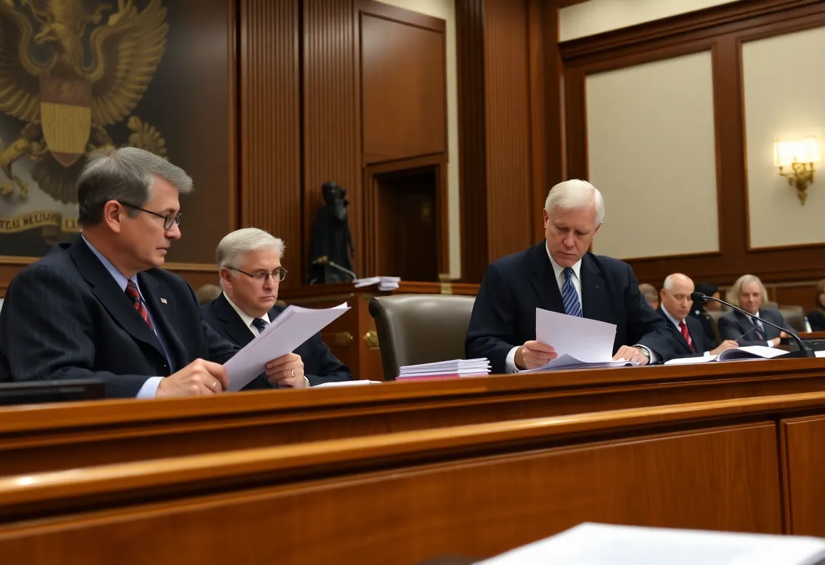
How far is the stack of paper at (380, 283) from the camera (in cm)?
616.8
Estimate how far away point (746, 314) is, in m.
2.574
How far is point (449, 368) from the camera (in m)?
2.059
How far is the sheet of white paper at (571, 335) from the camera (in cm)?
223.0
